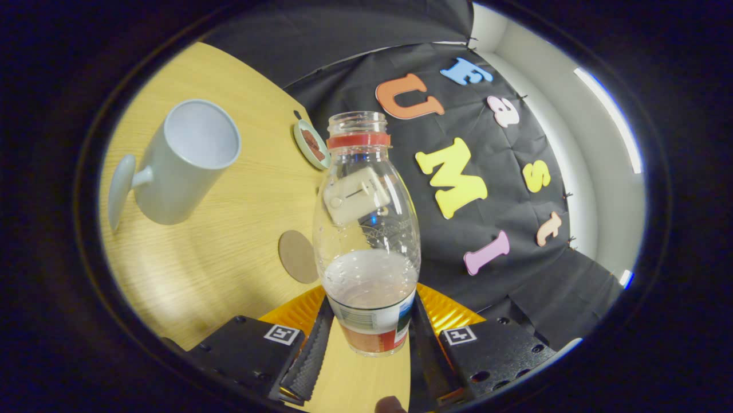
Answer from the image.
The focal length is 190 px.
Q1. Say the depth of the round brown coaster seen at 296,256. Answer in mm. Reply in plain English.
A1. In this image, the depth of the round brown coaster seen at 296,256 is roughly 300 mm.

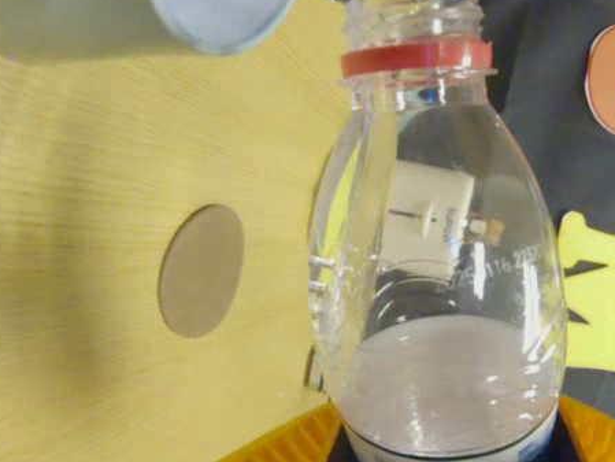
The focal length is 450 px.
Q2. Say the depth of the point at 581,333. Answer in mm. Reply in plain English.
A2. In this image, the depth of the point at 581,333 is roughly 732 mm.

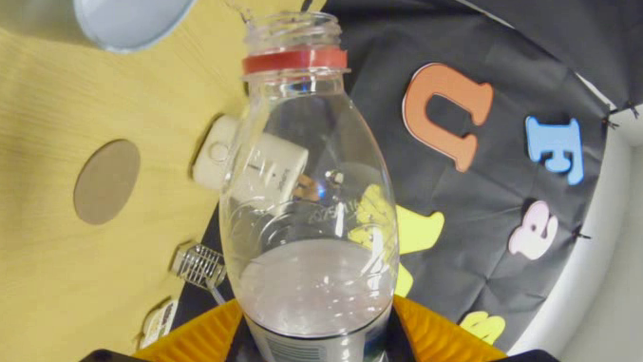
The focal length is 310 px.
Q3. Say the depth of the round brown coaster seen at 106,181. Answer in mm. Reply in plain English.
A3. In this image, the depth of the round brown coaster seen at 106,181 is roughly 286 mm.

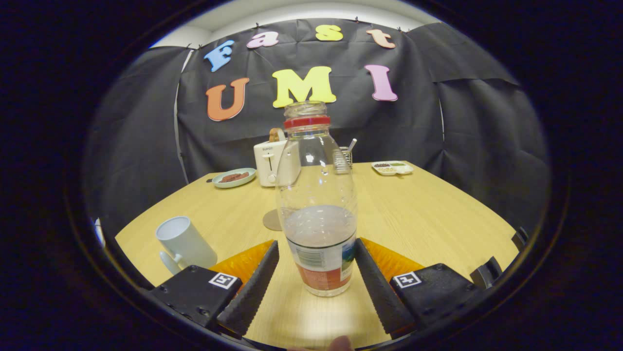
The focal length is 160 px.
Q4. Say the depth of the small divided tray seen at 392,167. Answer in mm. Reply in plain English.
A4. In this image, the depth of the small divided tray seen at 392,167 is roughly 586 mm.

